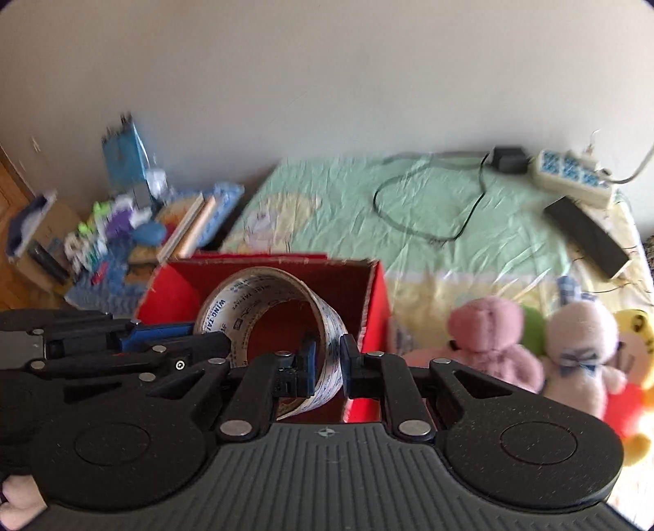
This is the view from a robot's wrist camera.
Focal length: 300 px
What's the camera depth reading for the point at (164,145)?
Its depth is about 76.5 cm.
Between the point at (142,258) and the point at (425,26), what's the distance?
My estimate is 71.7 cm.
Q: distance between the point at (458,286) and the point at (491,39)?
They're about 40.2 cm apart.
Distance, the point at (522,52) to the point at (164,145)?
91.9 cm
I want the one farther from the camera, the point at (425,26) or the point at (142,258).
It's the point at (142,258).
